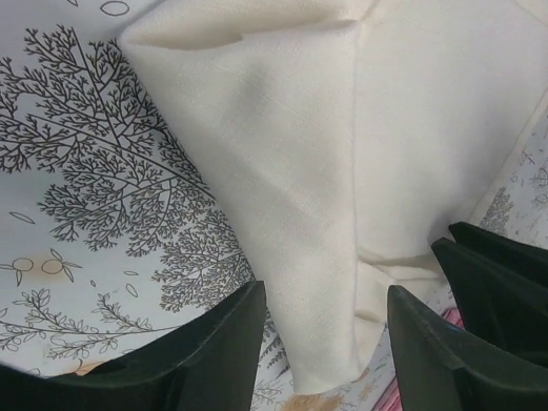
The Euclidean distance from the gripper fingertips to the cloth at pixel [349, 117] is 0.066 meters.
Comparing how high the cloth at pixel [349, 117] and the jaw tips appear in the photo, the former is higher.
